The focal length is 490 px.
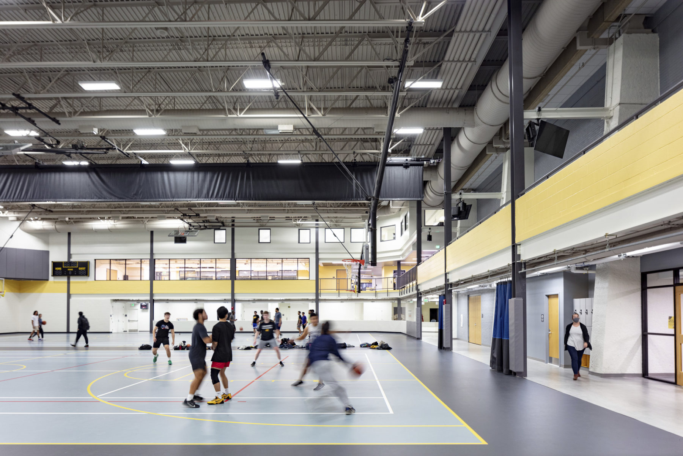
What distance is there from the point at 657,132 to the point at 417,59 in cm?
1122

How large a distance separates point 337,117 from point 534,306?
10474mm

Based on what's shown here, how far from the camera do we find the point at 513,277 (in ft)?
45.6

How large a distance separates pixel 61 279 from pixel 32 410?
41780mm

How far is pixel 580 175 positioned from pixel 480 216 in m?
21.3

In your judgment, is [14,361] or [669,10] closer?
[669,10]

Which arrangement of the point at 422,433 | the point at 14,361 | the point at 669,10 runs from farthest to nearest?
the point at 14,361
the point at 669,10
the point at 422,433

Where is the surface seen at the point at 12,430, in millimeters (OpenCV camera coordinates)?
(-5273, 3247, 7914)

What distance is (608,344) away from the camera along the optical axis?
43.4 ft

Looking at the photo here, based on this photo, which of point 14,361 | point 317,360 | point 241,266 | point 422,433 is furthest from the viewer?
point 241,266

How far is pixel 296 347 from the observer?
25.3 m

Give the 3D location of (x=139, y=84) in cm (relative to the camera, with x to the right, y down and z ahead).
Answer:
(-798, -564, 1948)

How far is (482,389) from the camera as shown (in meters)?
11.7

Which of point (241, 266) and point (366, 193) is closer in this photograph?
point (366, 193)

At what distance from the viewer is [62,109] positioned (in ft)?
72.1

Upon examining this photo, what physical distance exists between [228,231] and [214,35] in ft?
106

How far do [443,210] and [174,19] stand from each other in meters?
23.2

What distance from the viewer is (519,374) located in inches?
547

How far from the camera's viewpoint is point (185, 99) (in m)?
20.8

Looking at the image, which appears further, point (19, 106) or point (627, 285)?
point (19, 106)

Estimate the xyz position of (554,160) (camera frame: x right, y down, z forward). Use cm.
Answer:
(824, -259, 1908)

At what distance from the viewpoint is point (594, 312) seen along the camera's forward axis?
44.3 ft

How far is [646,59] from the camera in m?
12.5
